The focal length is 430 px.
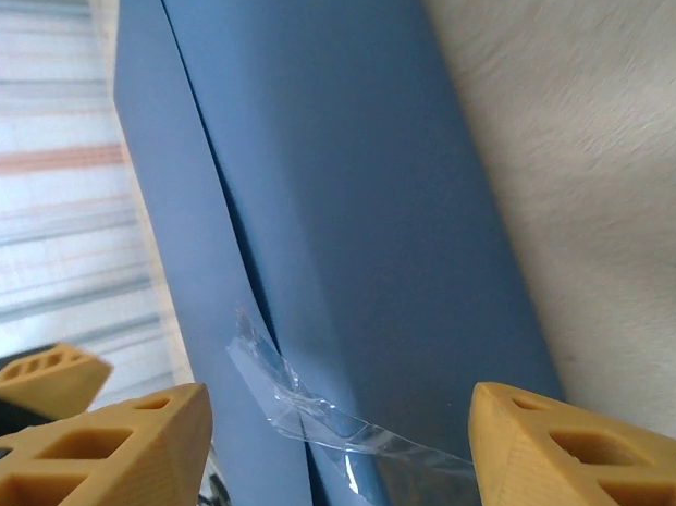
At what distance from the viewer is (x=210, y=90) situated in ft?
0.375

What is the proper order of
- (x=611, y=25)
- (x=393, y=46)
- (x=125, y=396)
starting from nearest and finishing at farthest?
(x=611, y=25) < (x=393, y=46) < (x=125, y=396)

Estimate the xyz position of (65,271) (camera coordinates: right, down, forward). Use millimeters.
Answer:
(-439, 30, 687)

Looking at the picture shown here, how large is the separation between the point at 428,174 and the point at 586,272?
0.049 meters

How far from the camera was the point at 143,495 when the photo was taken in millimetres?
66

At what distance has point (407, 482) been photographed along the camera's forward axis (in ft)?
0.330

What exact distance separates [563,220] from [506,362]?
42 mm

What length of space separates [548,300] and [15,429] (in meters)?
0.303

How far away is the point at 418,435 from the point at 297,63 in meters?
0.096

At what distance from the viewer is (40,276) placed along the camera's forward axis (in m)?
0.669

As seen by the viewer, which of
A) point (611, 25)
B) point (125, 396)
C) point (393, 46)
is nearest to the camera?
point (611, 25)

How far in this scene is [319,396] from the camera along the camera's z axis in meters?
0.105

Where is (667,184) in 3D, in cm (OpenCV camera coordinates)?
(7.3, -1.5, 9.4)

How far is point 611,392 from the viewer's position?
0.115 m

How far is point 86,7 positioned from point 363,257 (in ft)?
2.589

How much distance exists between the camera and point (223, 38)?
107 mm

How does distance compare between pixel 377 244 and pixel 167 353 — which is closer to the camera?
pixel 377 244

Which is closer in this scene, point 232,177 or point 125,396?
point 232,177

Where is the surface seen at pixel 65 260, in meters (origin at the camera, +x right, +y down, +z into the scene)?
(-0.438, 0.012, 0.686)

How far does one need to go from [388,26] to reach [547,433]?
0.356 ft

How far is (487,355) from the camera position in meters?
0.116

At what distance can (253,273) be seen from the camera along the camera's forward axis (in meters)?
0.117

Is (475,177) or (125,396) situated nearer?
(475,177)
